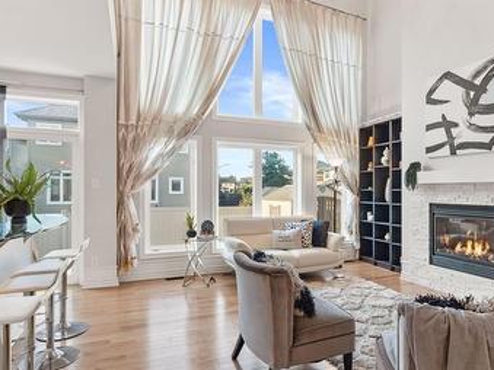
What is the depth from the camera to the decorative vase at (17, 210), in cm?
270.7
